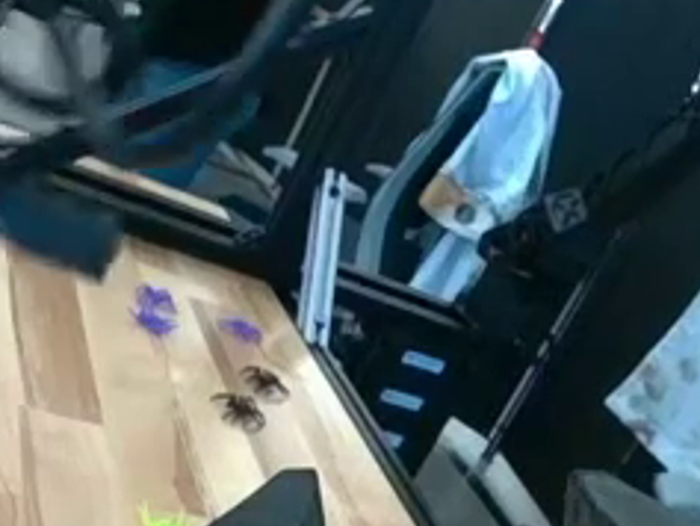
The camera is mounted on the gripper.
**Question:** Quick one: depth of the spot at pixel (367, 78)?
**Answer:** 765 millimeters

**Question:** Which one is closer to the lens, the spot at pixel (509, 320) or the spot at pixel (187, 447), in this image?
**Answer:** The spot at pixel (187, 447)

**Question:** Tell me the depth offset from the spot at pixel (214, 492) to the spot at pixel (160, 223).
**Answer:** 320 millimeters

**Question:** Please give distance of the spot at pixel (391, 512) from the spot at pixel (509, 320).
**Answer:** 450 millimeters

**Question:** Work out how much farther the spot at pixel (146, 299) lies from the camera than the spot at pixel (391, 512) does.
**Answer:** 119 millimeters

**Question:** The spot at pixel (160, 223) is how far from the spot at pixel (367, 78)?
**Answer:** 204 millimeters

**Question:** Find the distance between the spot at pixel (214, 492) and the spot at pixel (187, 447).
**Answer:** 38 millimeters

